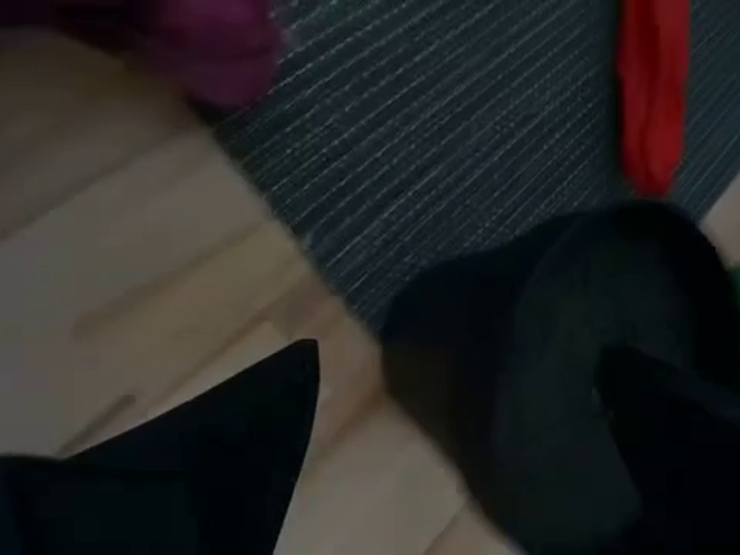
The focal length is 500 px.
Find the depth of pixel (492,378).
12.8 centimetres.
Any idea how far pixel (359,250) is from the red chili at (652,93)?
18.8 centimetres.
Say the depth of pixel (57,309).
16.9 centimetres.
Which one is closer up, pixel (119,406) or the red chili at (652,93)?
Pixel (119,406).
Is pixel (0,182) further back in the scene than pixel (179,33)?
Yes.
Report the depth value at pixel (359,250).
21.1 centimetres.
